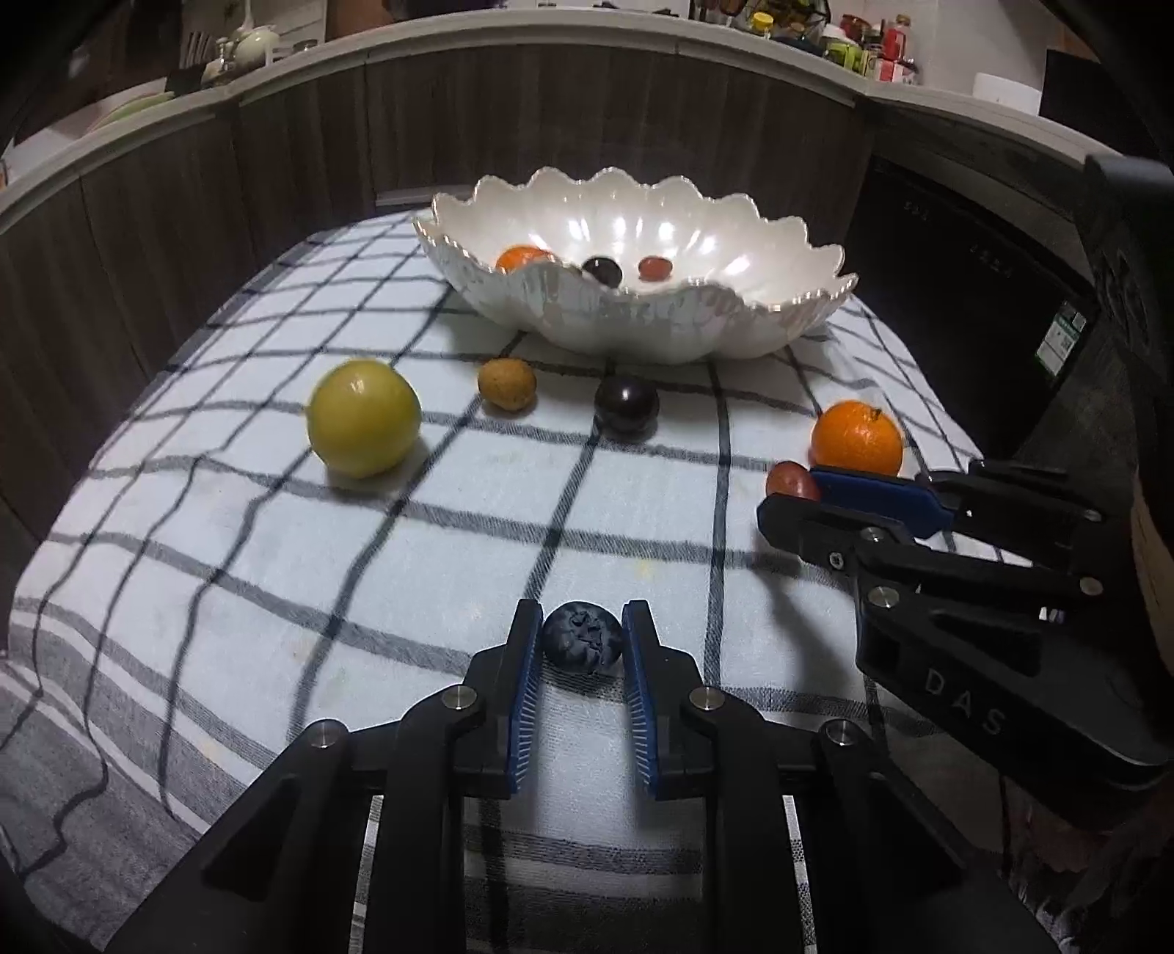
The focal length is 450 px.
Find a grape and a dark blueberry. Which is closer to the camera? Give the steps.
Grape: at (791, 481), depth: about 14.3 cm
Dark blueberry: at (582, 637), depth: about 11.2 cm
Compare the depths: 11.2 < 14.3
Closer: dark blueberry
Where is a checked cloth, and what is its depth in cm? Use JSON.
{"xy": [294, 558], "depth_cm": 14.5}
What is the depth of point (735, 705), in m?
0.076
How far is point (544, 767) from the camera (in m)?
0.109
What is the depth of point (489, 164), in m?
0.681
